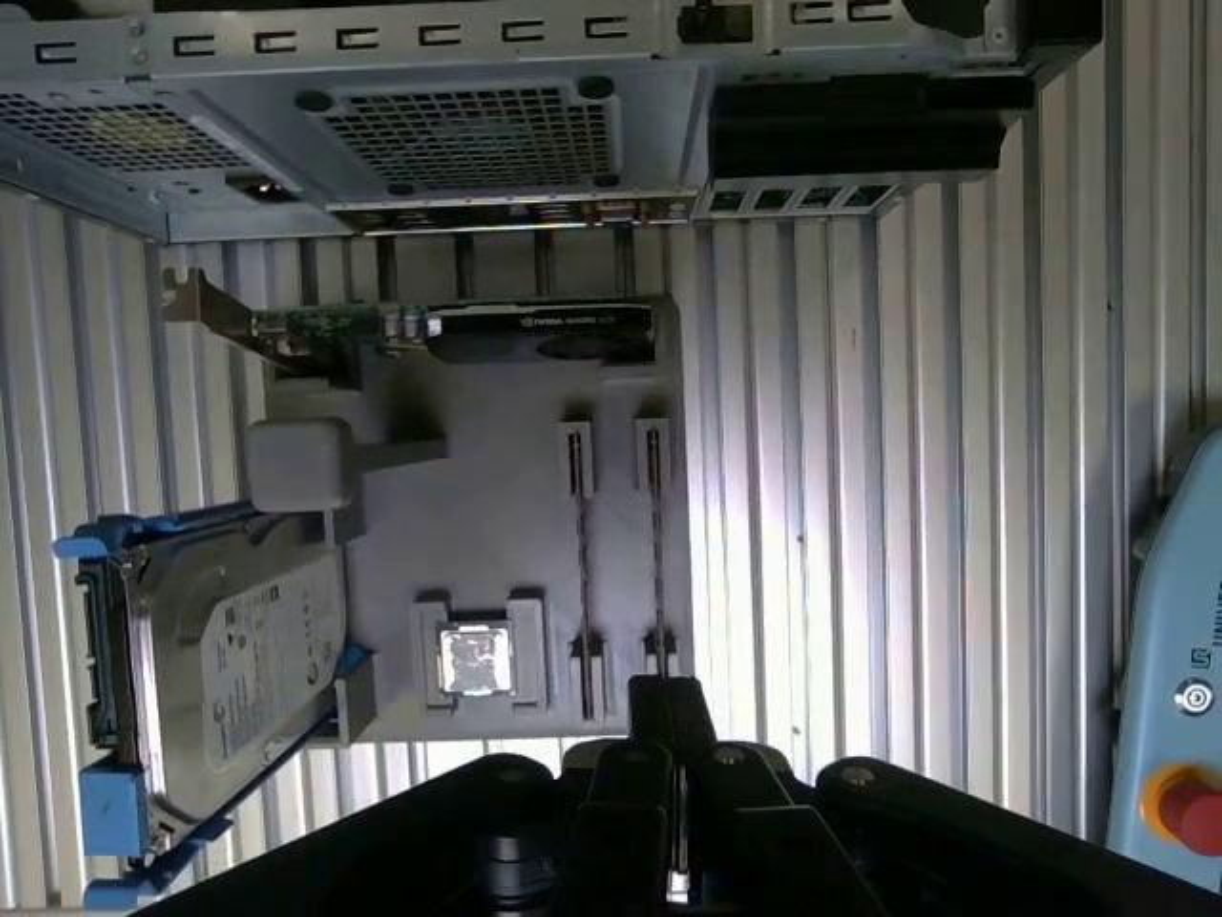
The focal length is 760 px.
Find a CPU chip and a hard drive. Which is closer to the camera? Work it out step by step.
CPU chip: pixel (472, 660), depth ≈ 36.5 cm
Hard drive: pixel (239, 660), depth ≈ 27.8 cm
Compare the depths: 27.8 < 36.5
Closer: hard drive
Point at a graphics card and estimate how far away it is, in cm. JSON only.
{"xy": [518, 325], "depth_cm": 29.1}
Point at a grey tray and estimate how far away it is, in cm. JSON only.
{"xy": [499, 518], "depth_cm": 37.0}
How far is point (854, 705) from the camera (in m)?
0.381
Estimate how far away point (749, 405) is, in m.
0.372
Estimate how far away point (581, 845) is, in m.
0.086
